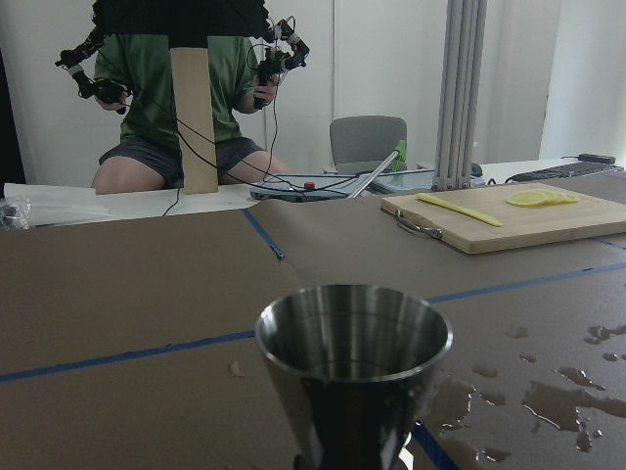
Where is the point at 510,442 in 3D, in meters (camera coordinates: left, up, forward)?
(-0.113, -0.118, 0.261)

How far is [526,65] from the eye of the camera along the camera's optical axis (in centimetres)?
252.2

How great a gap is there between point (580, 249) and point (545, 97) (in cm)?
225.9

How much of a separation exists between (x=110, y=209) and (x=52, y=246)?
611mm

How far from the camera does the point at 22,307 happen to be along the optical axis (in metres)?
0.429

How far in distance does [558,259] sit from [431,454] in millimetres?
361

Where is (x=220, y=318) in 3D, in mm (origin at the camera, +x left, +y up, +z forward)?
(82, -72, 403)

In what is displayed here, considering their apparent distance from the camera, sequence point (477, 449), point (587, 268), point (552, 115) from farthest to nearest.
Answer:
point (552, 115) > point (587, 268) > point (477, 449)

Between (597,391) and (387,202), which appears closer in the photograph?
(597,391)

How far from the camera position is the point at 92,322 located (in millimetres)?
401

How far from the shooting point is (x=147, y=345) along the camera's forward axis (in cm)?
36.5

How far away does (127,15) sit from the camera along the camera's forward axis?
113.3 centimetres

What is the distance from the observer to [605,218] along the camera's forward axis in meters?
0.618

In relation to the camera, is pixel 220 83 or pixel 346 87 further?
pixel 346 87

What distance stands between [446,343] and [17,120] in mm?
2579

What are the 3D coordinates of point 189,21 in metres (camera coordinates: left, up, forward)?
(0.322, 0.562, 1.180)

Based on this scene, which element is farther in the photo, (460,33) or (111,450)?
(460,33)

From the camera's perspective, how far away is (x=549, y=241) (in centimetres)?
57.3

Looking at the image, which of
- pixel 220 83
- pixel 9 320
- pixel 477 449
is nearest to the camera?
pixel 477 449

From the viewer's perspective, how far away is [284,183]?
4.203 feet

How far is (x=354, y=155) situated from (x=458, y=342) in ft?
7.244

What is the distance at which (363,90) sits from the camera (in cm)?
279.2

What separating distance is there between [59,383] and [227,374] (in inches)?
4.61
